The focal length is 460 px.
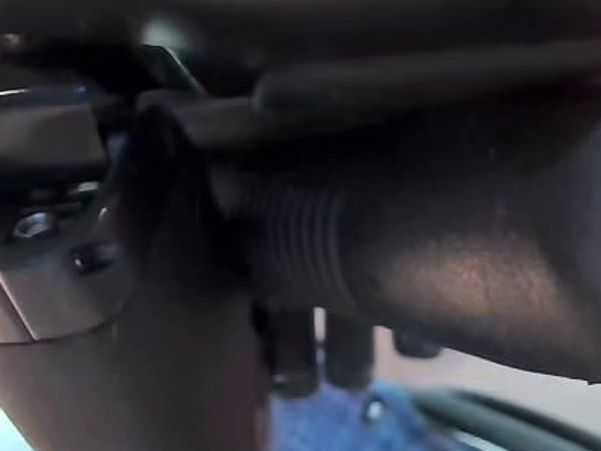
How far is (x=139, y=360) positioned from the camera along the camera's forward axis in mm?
63

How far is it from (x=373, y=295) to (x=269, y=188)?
22mm

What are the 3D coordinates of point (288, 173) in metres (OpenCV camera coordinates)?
(-0.002, -0.007, 0.069)

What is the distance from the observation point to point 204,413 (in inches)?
2.89

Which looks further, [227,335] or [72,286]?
[227,335]

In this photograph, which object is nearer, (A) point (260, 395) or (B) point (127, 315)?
(B) point (127, 315)

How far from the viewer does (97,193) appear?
0.188 ft

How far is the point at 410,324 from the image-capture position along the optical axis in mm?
65

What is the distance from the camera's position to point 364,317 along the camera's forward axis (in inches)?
2.80

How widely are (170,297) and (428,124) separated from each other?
0.042 m

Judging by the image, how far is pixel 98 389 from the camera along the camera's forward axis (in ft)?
0.202

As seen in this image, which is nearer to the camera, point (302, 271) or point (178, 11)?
point (178, 11)

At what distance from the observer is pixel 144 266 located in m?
0.061

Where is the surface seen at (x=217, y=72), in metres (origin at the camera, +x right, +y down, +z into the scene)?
(-0.010, -0.018, 0.058)

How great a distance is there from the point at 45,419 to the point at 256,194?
0.046 meters

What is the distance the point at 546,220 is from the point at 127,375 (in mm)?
56

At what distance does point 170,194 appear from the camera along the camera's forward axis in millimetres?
65

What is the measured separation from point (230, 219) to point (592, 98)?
5.0 cm

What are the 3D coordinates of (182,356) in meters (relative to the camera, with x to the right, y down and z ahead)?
(-0.018, 0.020, 0.068)

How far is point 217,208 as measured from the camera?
74mm

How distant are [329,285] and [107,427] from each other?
0.040 metres
